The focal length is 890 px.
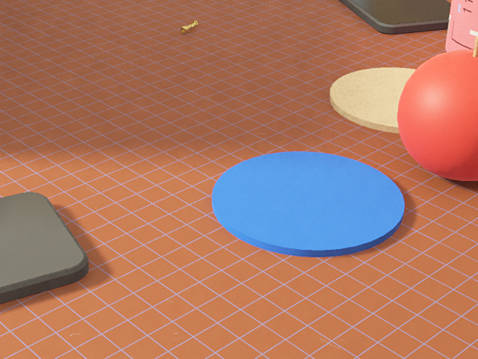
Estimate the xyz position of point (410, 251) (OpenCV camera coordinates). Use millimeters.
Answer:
(80, 34, 417)

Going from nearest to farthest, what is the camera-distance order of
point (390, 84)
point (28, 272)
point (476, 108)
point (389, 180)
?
point (28, 272) → point (476, 108) → point (389, 180) → point (390, 84)

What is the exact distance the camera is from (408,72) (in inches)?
23.45

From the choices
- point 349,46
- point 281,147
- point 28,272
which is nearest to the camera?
point 28,272

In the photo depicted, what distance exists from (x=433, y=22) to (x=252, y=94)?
0.184 meters

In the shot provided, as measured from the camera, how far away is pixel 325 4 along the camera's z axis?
72.8 cm

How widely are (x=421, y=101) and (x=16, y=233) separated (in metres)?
0.209

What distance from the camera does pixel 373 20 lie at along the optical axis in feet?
2.218

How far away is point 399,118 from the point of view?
0.469 metres

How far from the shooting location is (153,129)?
52.4 centimetres

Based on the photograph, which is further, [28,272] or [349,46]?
[349,46]

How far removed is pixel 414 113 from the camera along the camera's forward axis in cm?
45.3

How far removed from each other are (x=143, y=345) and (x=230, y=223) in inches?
3.61

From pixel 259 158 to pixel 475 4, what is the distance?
0.658ft

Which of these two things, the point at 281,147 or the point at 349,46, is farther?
the point at 349,46

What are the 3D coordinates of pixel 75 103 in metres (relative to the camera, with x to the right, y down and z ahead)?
(-0.102, -0.047, 0.553)

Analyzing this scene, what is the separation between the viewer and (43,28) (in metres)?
0.669

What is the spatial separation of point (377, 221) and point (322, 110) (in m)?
0.135

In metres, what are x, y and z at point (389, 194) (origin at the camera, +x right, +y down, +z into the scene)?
(0.077, 0.007, 0.455)

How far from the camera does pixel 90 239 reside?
42.1 centimetres

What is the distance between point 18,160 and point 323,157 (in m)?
0.167

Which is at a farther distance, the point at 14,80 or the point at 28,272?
the point at 14,80

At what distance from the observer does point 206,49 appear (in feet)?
2.086
